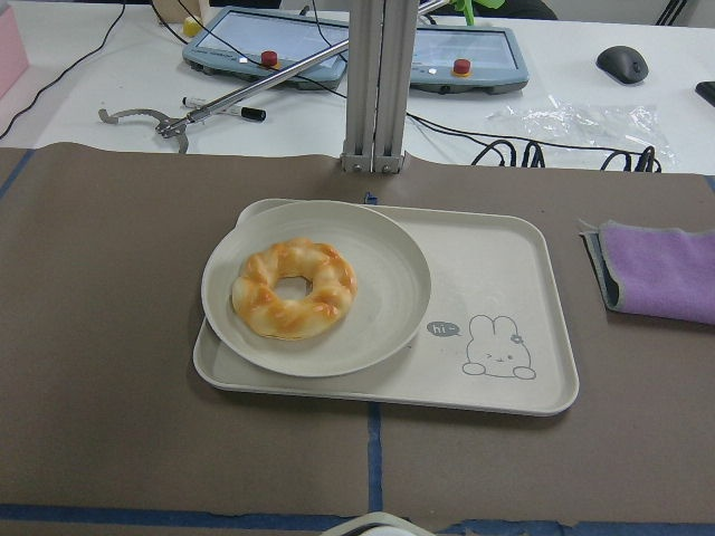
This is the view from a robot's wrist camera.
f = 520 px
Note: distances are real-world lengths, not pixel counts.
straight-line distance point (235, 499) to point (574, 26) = 1.194 meters.
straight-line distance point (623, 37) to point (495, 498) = 1.115 meters.
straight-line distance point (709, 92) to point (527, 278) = 0.742 meters.
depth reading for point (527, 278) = 0.497 meters.
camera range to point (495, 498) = 0.359 meters.
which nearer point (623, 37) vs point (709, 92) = Point (709, 92).
